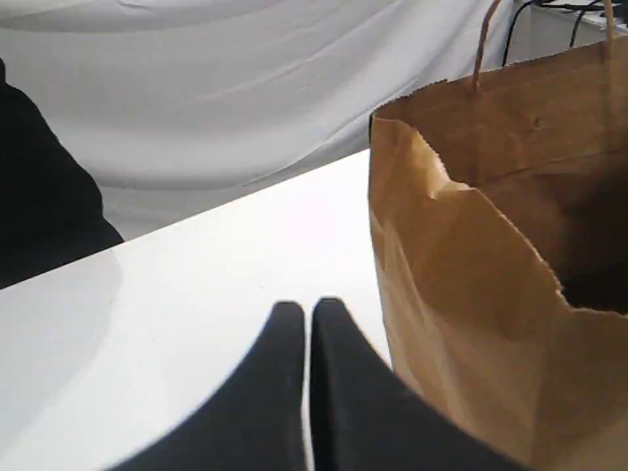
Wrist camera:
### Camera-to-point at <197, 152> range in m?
1.35

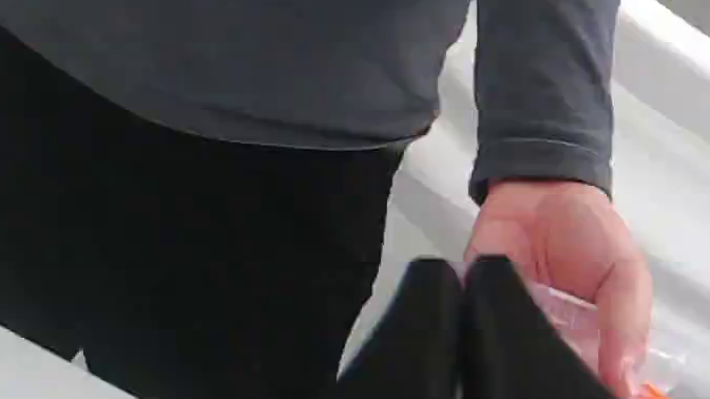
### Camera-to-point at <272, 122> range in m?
0.71

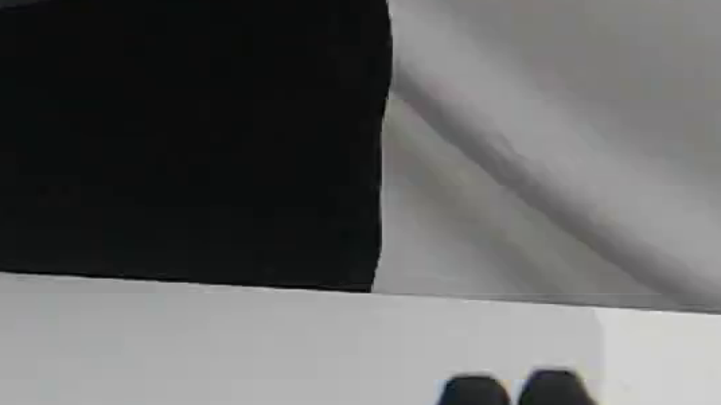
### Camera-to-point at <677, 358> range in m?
0.65

